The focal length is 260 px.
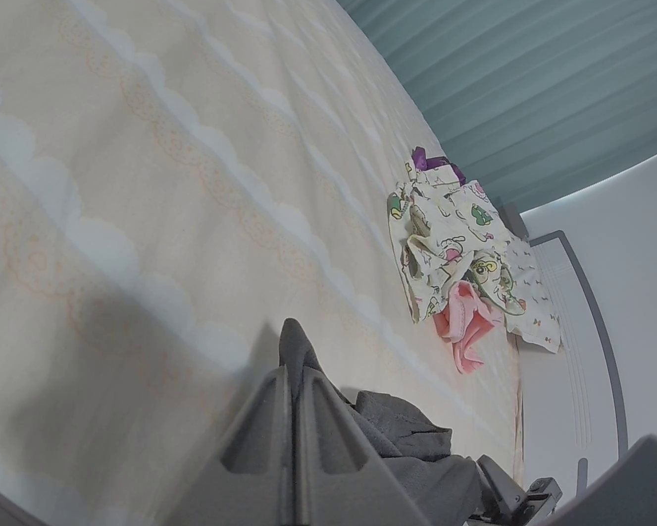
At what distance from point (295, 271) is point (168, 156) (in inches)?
3.37

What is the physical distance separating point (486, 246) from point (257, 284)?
324 mm

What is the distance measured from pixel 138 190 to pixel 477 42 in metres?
1.61

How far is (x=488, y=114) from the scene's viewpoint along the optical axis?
1.20 m

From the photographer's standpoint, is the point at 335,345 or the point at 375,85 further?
the point at 375,85

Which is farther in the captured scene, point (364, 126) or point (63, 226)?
point (364, 126)

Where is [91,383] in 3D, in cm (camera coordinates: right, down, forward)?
(-7.0, 3.9, 5.5)

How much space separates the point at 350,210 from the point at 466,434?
0.34 m

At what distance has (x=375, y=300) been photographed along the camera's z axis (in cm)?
19.5

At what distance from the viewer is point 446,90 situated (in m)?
1.17

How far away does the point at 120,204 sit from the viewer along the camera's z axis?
0.07 m

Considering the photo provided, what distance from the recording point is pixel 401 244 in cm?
26.1

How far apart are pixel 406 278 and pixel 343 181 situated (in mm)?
112

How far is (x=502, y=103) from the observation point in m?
1.13

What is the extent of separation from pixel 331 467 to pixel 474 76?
5.379 ft

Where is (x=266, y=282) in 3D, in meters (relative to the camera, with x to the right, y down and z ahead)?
(-0.029, 0.010, 0.120)

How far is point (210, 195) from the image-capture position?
0.350 ft

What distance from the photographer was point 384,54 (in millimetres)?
1105

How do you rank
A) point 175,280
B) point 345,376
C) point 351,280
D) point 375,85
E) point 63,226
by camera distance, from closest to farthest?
point 63,226 < point 175,280 < point 345,376 < point 351,280 < point 375,85

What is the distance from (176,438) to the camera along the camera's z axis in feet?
0.23

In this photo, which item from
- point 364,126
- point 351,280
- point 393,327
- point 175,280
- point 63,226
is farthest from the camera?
point 364,126

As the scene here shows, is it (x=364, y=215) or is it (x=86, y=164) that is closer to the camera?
(x=86, y=164)

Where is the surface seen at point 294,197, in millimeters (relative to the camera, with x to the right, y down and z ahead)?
(-20, -40, 153)
